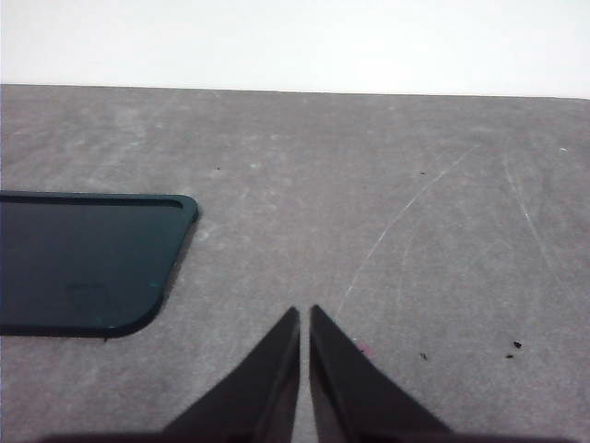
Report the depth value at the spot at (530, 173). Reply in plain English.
Close to 456 mm.
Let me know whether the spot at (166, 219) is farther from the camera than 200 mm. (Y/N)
Y
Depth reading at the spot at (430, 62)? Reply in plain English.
About 640 mm from the camera.
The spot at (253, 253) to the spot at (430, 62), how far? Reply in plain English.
Around 472 mm, point to point.
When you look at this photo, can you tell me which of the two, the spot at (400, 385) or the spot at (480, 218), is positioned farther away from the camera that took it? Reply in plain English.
The spot at (480, 218) lies farther out.
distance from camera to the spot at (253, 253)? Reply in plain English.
That's 332 mm.
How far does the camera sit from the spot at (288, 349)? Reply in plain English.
I'd estimate 95 mm.
